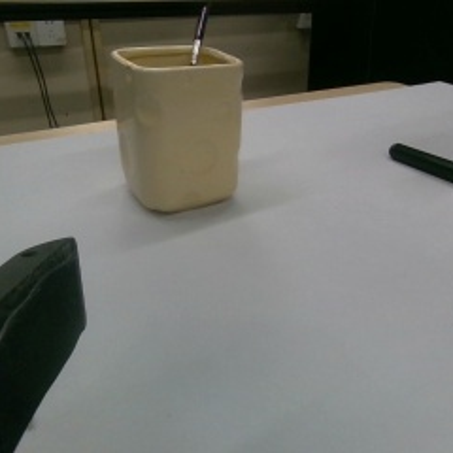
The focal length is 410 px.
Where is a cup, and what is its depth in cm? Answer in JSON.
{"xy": [176, 99], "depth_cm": 26.8}
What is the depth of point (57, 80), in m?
1.385
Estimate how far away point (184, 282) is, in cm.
25.4
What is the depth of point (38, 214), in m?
0.315
